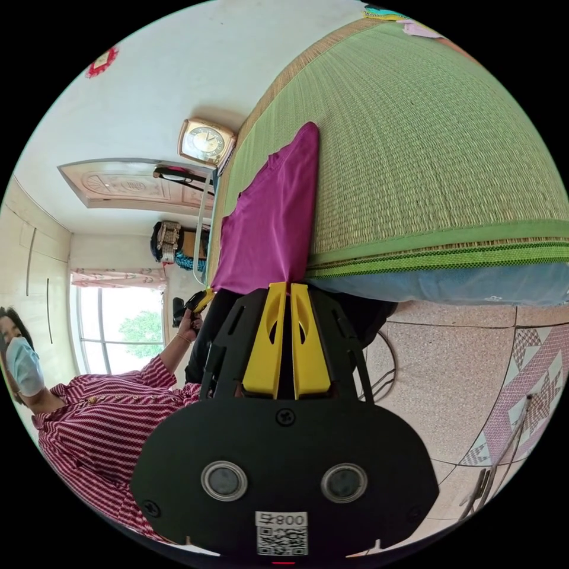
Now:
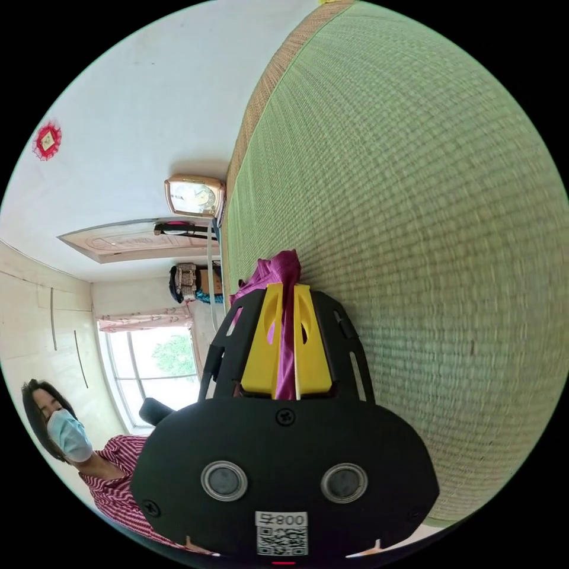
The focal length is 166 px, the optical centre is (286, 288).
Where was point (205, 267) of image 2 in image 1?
[191, 228]
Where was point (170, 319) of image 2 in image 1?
[144, 279]
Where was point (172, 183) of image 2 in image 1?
[190, 123]
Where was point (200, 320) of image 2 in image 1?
[174, 285]
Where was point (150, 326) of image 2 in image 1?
[123, 284]
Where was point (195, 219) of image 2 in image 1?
[196, 167]
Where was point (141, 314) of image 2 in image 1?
[116, 271]
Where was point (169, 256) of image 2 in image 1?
[157, 209]
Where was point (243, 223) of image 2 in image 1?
[257, 147]
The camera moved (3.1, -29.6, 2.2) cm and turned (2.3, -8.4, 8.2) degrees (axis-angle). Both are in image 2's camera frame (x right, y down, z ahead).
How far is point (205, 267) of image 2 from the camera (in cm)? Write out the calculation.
In image 1: (191, 228)
Lens distortion: too large to triangulate
Estimated depth ≈ 263.2 cm
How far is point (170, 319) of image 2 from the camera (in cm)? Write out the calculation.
In image 1: (144, 279)
Lens distortion: too large to triangulate
Estimated depth ≈ 268.5 cm
